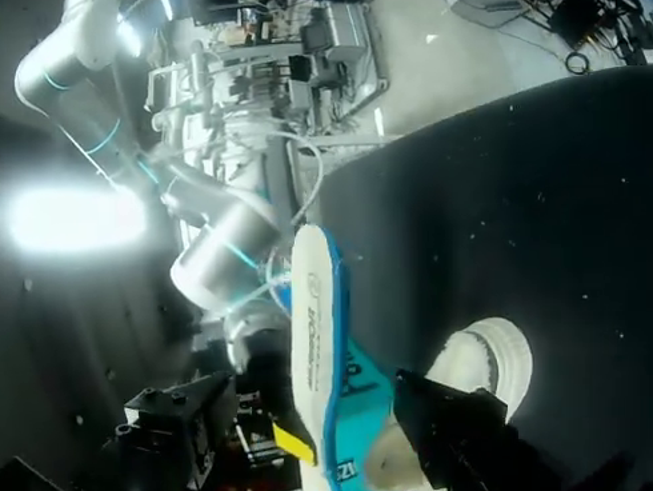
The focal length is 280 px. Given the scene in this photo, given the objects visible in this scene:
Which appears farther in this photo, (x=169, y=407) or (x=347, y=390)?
(x=347, y=390)

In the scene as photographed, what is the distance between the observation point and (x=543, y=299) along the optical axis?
0.158 metres

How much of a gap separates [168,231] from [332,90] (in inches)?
182.05

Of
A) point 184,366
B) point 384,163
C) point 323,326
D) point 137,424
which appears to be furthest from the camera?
point 184,366

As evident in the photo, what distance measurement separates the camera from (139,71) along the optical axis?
369.2cm

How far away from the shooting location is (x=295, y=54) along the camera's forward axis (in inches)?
67.55

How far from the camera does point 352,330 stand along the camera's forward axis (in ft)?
2.067

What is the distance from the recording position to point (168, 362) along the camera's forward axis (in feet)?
14.087

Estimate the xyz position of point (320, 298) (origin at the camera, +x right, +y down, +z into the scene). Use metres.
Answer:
(-0.003, 0.024, 0.126)

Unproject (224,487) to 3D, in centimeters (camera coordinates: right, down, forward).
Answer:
(-100.9, 239.4, 190.2)

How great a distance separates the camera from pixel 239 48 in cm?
152.5

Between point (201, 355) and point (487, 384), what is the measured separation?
6.223 feet

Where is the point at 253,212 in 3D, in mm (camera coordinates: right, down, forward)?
(-95, -44, 364)

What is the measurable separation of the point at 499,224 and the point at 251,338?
271mm

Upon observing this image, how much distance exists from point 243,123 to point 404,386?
486.9 centimetres

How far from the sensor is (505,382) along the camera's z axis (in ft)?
0.536

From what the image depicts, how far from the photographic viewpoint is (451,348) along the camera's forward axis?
20.2cm

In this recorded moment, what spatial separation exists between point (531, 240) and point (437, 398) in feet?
0.514

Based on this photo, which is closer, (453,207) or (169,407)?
(169,407)

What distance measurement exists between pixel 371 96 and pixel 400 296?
67.11 inches

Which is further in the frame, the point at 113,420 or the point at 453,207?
the point at 113,420

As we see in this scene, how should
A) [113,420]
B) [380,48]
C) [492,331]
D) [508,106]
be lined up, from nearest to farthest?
1. [508,106]
2. [492,331]
3. [380,48]
4. [113,420]

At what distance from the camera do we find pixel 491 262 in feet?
0.696
